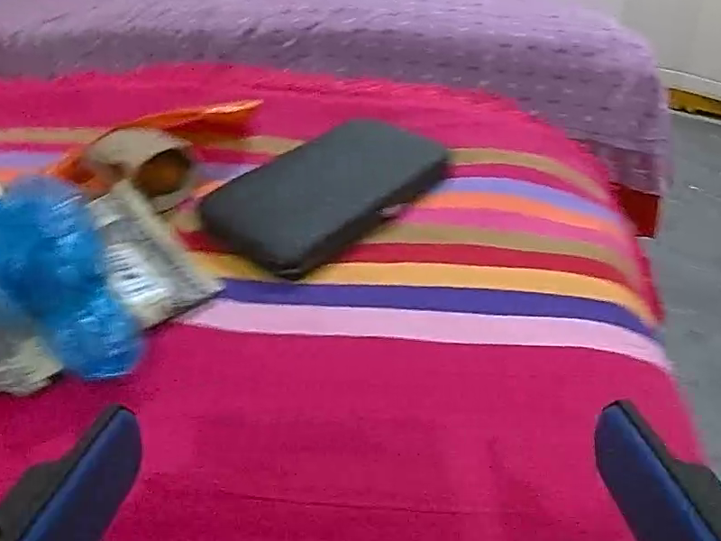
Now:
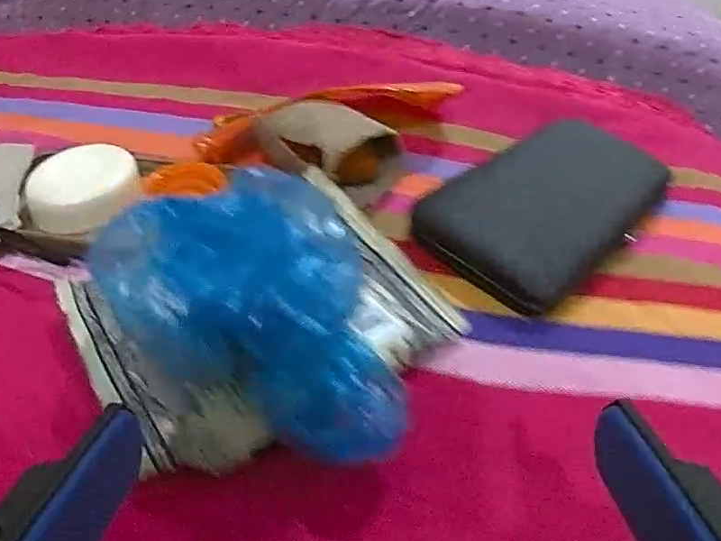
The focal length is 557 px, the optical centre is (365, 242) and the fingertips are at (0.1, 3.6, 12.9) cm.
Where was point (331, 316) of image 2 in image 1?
[86, 278]
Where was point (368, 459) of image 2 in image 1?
[118, 381]
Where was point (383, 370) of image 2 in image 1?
[132, 319]
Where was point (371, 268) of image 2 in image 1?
[148, 250]
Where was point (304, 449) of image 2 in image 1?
[73, 373]
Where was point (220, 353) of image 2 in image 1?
[23, 313]
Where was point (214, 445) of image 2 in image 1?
[23, 377]
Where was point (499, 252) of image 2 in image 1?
[260, 232]
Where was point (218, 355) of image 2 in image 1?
[22, 315]
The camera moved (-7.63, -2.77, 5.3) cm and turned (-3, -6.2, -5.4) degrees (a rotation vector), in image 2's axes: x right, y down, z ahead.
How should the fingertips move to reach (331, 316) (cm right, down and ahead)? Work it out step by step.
In image 1: (86, 278)
Lens distortion: too large to triangulate
Estimated depth ≈ 14.9 cm
Right of the camera = (x - centre x) * depth / focal length = (331 - 365) * 14.9 / 557 = -0.9 cm
Down from the camera = (y - centre y) * depth / focal length = (316 - 242) * 14.9 / 557 = 2.0 cm
From the fingertips = (right, down, depth) - fingertips = (-0.9, 2.0, 14.9) - (0.1, 3.6, 12.9) = (-1.0, -1.6, 2.0) cm
Between the fingers? no
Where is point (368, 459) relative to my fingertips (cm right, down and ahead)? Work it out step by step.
In image 1: (118, 381)
Lens distortion: too large to triangulate
Estimated depth ≈ 14.3 cm
Right of the camera ≈ 0.1 cm
Down from the camera ≈ 5.9 cm
From the fingertips = (right, down, depth) - fingertips = (0.1, 5.9, 14.3) - (0.1, 3.6, 12.9) = (0.0, 2.3, 1.4) cm
Between the fingers? no
